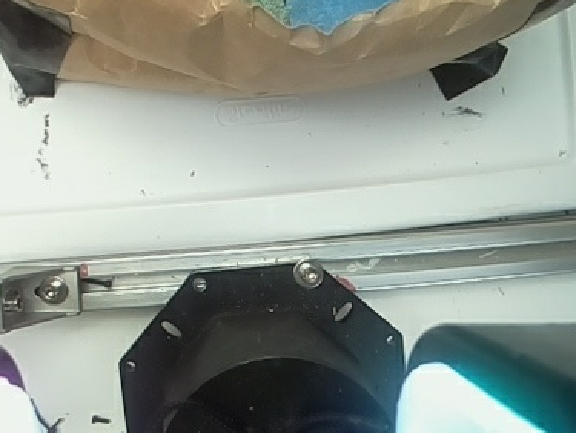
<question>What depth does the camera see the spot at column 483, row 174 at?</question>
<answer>0.309 m</answer>
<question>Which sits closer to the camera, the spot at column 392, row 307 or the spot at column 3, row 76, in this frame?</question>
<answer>the spot at column 3, row 76</answer>
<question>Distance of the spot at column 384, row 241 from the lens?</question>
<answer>0.302 m</answer>
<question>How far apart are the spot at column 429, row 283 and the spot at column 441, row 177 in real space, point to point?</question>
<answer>0.061 m</answer>
